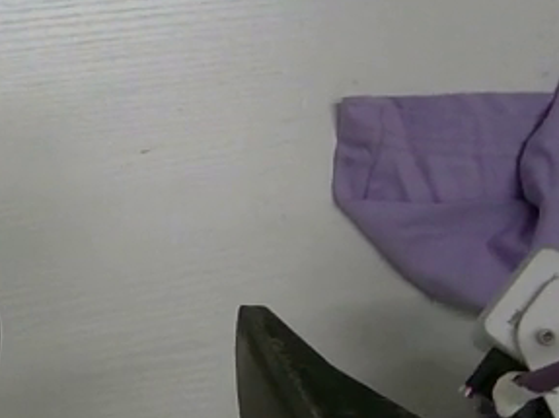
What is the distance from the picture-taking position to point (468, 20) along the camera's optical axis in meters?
0.410

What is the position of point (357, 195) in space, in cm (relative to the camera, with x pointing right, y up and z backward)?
(3.7, 0.7, -39.3)

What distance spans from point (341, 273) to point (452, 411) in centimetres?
9.8

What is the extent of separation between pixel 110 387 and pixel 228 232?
95mm

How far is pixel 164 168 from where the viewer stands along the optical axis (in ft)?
1.186

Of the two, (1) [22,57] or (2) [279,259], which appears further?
(2) [279,259]

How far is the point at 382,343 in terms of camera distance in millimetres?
404

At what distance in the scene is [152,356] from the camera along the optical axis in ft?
1.193

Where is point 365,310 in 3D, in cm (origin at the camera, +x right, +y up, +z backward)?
(4.2, -5.1, -39.9)

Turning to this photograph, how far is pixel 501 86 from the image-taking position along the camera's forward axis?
41.9 cm

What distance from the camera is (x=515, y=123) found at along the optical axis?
421 millimetres

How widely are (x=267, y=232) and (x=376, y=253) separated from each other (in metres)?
0.059

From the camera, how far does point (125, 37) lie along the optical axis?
0.352 m

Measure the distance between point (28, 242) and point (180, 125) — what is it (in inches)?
3.56

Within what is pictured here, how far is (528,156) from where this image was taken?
1.370ft

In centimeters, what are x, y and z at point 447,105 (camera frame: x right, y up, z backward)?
(8.2, 5.2, -40.7)

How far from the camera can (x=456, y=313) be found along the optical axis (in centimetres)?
41.8

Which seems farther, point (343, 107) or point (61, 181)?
point (343, 107)

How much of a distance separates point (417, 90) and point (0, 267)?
22.3 centimetres

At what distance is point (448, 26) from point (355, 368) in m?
0.179
